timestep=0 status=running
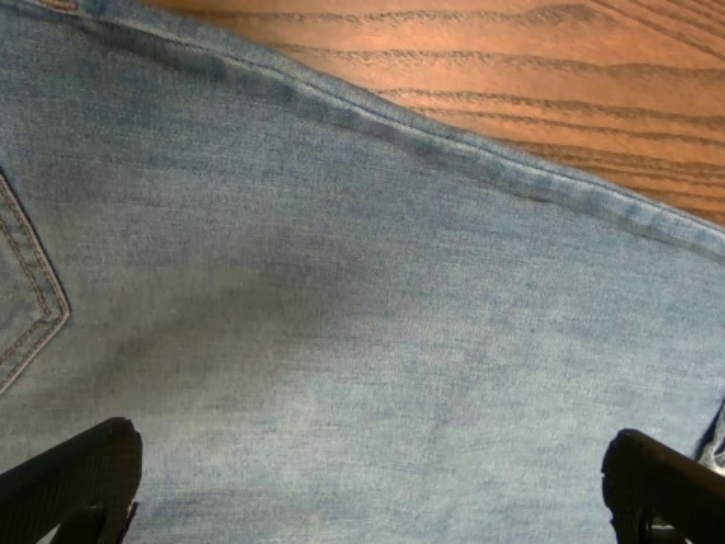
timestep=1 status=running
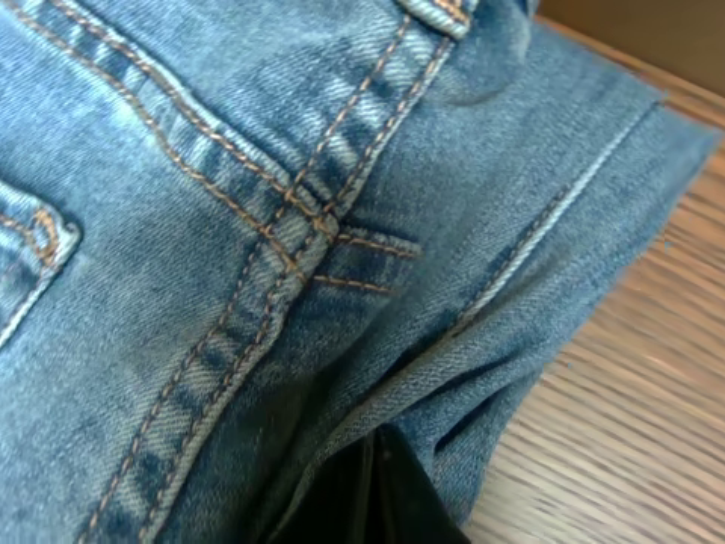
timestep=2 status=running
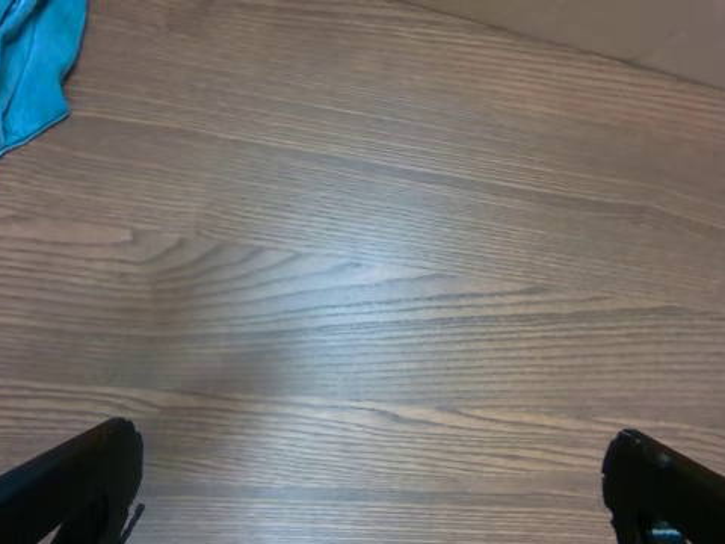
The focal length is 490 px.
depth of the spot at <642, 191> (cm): 51
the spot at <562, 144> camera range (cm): 49
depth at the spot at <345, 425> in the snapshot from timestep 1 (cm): 11
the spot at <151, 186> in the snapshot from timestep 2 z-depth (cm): 40
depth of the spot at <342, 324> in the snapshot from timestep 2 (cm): 42
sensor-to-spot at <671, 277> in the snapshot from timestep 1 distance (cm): 13
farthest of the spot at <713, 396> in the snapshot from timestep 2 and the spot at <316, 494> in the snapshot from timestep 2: spot at <713, 396> in the snapshot from timestep 2
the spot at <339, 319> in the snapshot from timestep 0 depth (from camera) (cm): 21
